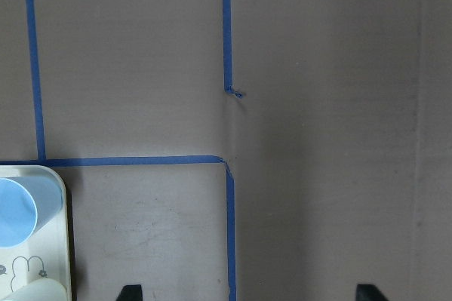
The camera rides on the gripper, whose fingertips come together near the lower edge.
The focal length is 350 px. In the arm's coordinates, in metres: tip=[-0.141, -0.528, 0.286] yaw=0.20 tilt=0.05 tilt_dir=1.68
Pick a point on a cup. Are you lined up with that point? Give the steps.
Cup: pixel (19, 205)
Spot straight below the gripper: (235, 195)
Offset right in the picture: about -0.276 m
Offset up in the picture: about -0.005 m
Picture right, in the arm's axes = (cos(yaw), sin(yaw)) = (cos(0.20), sin(0.20)) = (0.980, 0.199)
Picture up, in the arm's axes = (-sin(yaw), cos(yaw)) = (-0.199, 0.980)
Move = offset right * picture right + offset up * picture up = -0.276 * (0.980, 0.199) + (-0.005) * (-0.199, 0.980) = (-0.269, -0.060) m
Target = tip + move = (-0.141, -0.528) + (-0.269, -0.060) = (-0.410, -0.588) m
Length of the move = sqrt((-0.269)^2 + (-0.060)^2) = 0.276 m
Lined up (within 0.02 m)? 0.276 >= 0.02, so no
